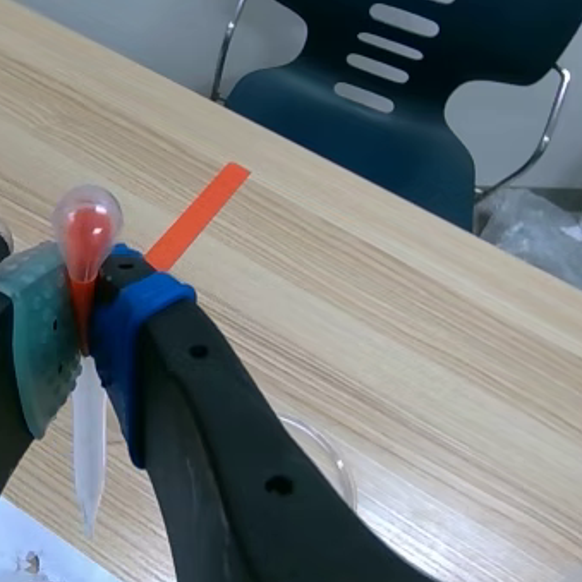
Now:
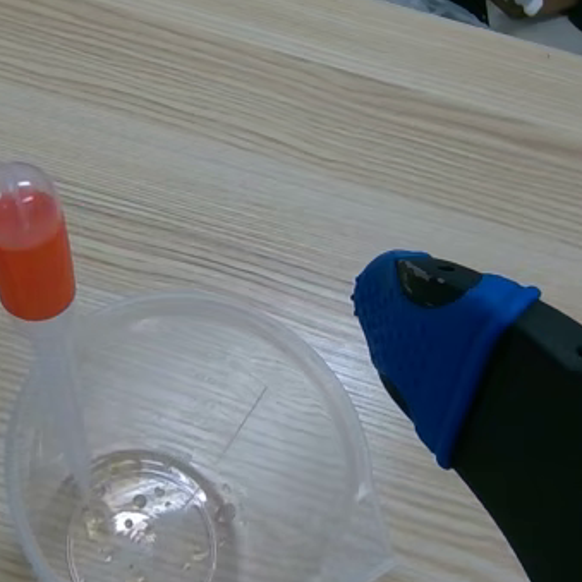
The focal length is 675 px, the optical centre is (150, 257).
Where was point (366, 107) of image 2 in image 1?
out of view
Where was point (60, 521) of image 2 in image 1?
out of view
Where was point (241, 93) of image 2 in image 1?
[547, 381]
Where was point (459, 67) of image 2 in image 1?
out of view
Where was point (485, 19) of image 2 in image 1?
out of view
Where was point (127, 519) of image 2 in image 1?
out of view
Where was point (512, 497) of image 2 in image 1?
on the gripper
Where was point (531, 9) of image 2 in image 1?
out of view
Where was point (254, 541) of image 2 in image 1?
out of view
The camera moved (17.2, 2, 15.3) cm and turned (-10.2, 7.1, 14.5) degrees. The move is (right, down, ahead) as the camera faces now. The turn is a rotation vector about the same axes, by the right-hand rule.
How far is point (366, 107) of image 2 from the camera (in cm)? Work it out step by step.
Same point in image 1: out of view, so can't triangulate
Depth by eye ≈ 34.5 cm
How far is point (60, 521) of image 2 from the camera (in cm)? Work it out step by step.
Same point in image 1: out of view, so can't triangulate
Depth by eye ≈ 21.3 cm
